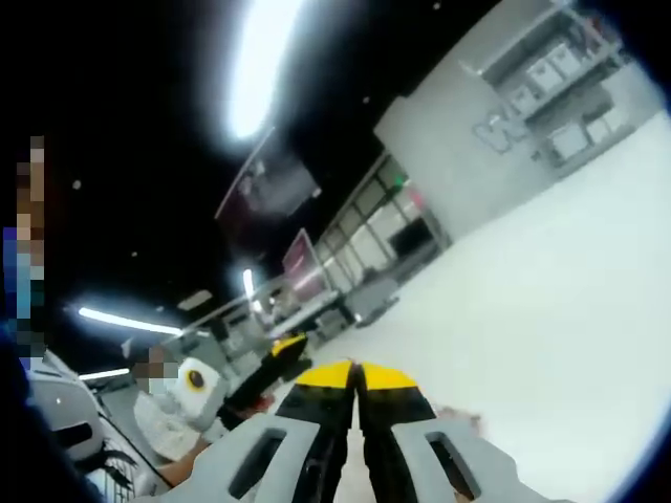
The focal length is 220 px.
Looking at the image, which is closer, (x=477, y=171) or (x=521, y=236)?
(x=521, y=236)

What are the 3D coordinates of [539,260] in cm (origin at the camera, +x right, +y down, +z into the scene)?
(31.8, -0.1, 27.5)

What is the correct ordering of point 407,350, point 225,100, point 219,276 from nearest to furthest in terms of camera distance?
1. point 407,350
2. point 225,100
3. point 219,276

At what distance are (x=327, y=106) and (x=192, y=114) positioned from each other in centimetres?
151.3

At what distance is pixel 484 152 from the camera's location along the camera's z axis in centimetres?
203.0

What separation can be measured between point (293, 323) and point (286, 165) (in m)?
0.534

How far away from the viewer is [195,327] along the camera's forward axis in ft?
15.065

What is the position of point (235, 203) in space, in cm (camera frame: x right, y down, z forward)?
(-50.9, -25.4, 86.8)

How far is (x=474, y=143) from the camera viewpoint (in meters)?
2.068

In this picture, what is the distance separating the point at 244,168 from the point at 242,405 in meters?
0.867

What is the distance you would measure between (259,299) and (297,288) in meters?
5.022

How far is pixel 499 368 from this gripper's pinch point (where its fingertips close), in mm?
139

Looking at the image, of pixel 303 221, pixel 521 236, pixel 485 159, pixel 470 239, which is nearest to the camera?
pixel 521 236

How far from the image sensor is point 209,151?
1.767 metres

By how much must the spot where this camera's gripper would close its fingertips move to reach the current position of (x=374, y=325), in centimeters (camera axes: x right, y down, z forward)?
(5.6, 12.2, 46.7)

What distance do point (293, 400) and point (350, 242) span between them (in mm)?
5136

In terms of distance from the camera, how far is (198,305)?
4513 millimetres

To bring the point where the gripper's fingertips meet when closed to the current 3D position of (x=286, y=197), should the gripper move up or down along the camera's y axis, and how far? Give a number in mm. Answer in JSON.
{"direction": "up", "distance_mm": 276}

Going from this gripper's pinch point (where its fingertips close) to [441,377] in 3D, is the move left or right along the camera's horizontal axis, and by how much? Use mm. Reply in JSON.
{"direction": "right", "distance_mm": 89}

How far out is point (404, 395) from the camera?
7.2cm

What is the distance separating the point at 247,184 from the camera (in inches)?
31.57

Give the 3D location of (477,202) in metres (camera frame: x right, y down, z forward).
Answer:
(1.526, -0.703, 2.302)

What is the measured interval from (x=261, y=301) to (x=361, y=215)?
3.321 meters

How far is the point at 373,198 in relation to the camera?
4.315 metres

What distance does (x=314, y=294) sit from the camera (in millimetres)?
824

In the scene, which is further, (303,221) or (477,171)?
(477,171)

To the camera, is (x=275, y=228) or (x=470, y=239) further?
(x=470, y=239)
